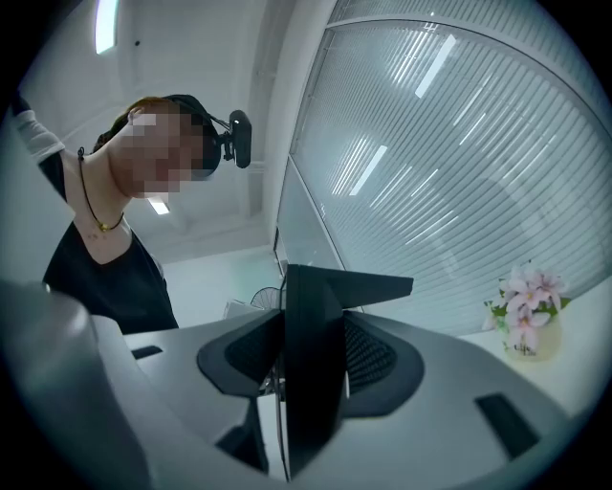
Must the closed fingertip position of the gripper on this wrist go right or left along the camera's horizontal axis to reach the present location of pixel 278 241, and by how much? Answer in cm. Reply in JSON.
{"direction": "left", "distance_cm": 51.2}

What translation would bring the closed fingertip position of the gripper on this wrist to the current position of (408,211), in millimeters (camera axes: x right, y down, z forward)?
(349, -158, 319)

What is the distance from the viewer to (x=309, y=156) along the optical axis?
956mm

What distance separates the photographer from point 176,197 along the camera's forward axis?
200.4 cm

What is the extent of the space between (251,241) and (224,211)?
91.2cm

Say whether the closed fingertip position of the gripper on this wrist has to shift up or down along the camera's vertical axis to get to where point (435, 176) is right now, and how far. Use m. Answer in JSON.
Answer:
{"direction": "up", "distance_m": 0.245}

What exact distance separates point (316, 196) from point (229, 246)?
8.187 ft

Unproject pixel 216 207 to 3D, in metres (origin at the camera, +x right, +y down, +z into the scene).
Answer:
(-1.875, -0.718, 2.648)

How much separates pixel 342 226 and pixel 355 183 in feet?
0.757

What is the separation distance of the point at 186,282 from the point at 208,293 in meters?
0.510

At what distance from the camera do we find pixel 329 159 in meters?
0.757

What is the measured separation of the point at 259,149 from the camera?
81.27 inches

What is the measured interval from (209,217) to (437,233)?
3563 millimetres

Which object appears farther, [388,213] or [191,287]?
[191,287]

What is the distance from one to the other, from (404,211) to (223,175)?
8.698 ft

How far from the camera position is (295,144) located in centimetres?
112.7

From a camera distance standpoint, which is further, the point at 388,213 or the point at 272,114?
the point at 272,114

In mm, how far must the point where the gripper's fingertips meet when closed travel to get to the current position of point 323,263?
884

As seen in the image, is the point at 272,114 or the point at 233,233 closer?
the point at 272,114

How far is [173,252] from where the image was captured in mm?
2318

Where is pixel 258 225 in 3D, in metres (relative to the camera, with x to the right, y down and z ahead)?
(-1.101, -0.374, 3.139)

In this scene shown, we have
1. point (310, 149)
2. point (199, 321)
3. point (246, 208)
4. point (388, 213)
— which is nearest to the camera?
point (388, 213)

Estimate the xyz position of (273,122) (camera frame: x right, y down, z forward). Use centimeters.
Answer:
(-41.2, -145.5, 144.9)

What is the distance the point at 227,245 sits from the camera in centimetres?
275.2

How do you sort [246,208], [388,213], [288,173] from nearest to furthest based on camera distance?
[388,213]
[288,173]
[246,208]

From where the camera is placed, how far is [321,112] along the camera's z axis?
731 mm

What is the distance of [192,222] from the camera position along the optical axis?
266.8 centimetres
